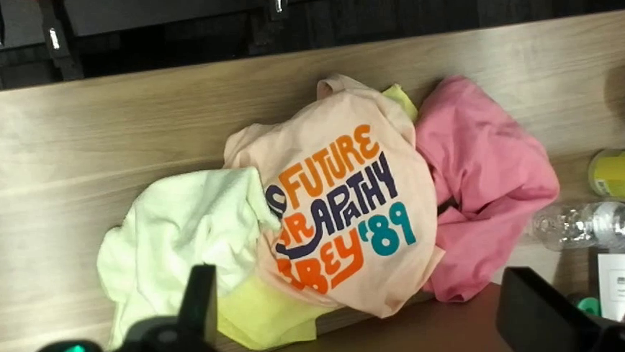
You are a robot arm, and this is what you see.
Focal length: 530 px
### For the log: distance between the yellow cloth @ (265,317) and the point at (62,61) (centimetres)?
37.1 cm

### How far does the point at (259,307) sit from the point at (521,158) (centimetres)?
38.0 cm

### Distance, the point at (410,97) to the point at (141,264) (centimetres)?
39.7 cm

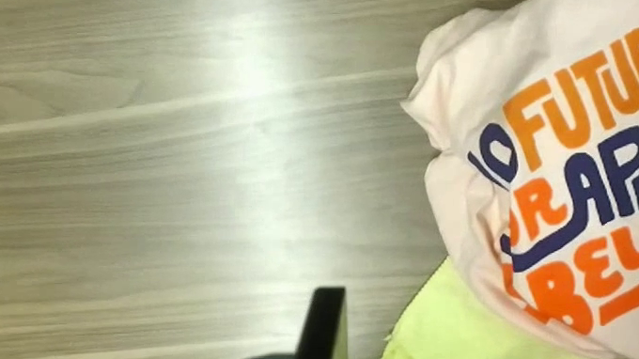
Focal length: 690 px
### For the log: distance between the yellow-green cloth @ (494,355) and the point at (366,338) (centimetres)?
9.2 cm

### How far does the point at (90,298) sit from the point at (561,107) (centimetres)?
35.7 cm

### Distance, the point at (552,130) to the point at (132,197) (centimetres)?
29.6 cm

